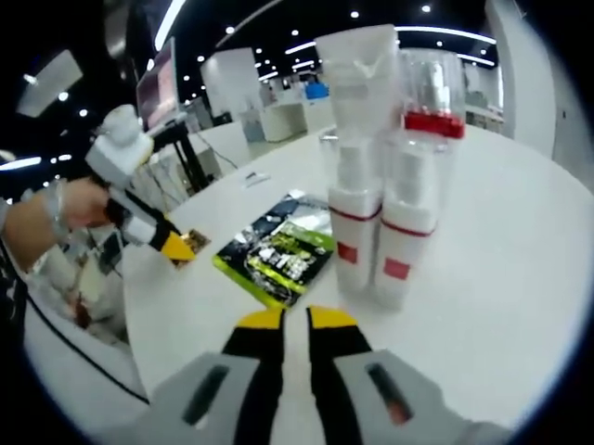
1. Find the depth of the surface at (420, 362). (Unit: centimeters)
About 8.8 cm.
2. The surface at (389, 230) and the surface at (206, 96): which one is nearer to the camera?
The surface at (389, 230).
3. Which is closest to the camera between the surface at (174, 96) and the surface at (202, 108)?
The surface at (174, 96).
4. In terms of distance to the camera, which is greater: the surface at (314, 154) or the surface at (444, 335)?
The surface at (314, 154).
